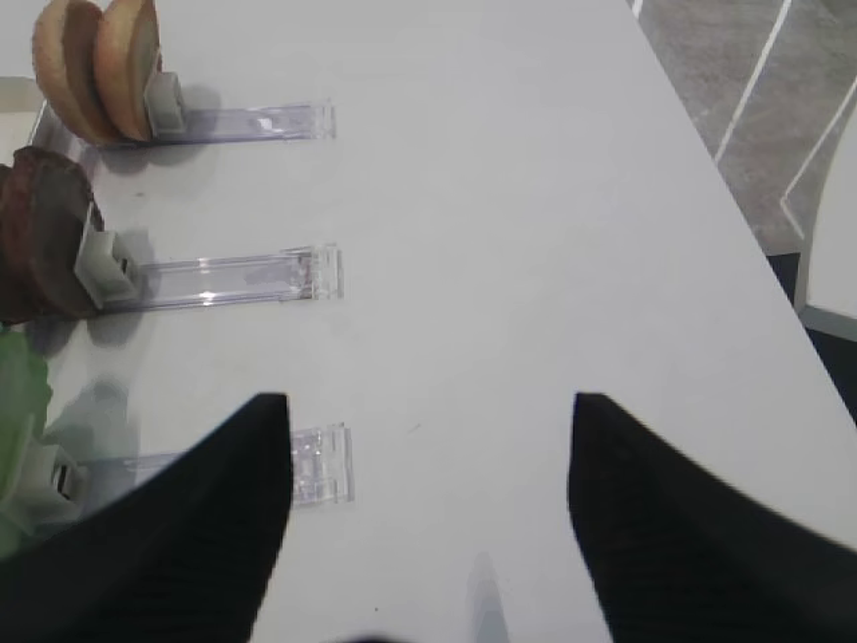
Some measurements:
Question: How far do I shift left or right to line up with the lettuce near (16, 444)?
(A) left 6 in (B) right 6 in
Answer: A

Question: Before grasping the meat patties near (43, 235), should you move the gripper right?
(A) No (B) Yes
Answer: A

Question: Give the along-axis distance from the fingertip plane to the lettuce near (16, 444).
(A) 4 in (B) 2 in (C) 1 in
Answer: A

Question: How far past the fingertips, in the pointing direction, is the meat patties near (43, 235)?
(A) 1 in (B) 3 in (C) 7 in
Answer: C

